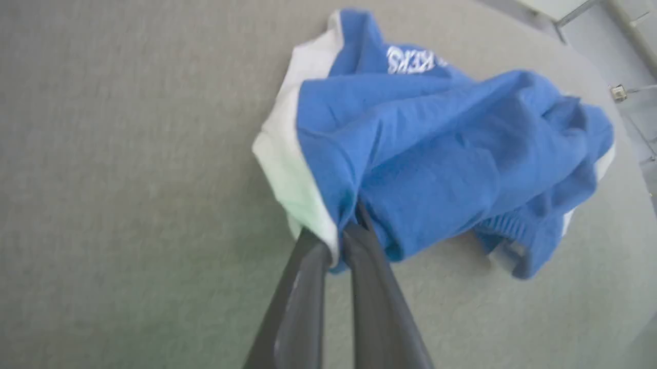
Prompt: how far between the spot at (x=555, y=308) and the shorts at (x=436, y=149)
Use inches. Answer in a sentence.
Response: In the real scene, the spot at (x=555, y=308) and the shorts at (x=436, y=149) are separated by 7.9 inches, point to point.

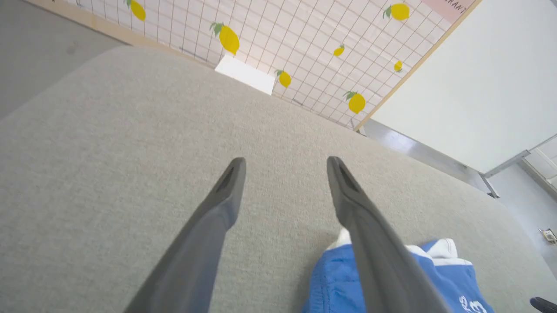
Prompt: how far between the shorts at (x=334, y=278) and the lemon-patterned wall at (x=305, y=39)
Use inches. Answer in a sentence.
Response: In the real scene, the shorts at (x=334, y=278) and the lemon-patterned wall at (x=305, y=39) are separated by 30.1 inches, point to point.

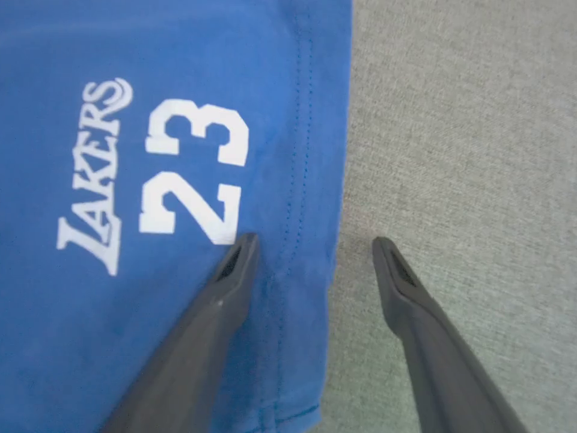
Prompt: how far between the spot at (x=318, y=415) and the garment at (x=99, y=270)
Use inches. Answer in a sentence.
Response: In the real scene, the spot at (x=318, y=415) and the garment at (x=99, y=270) are separated by 3.2 inches, point to point.

